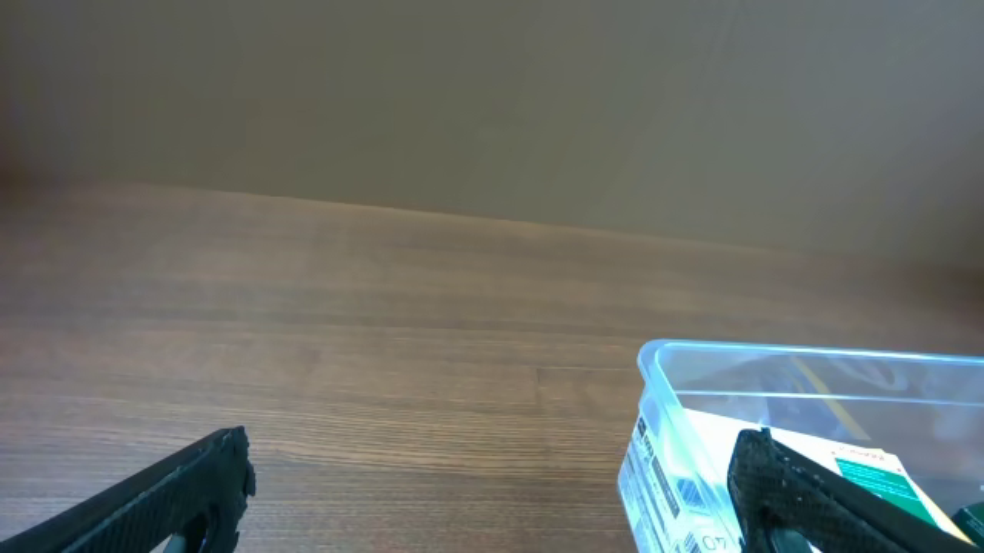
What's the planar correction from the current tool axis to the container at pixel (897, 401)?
24.6 centimetres right, 12.8 centimetres down
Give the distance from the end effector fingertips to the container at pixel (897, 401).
32.4 centimetres
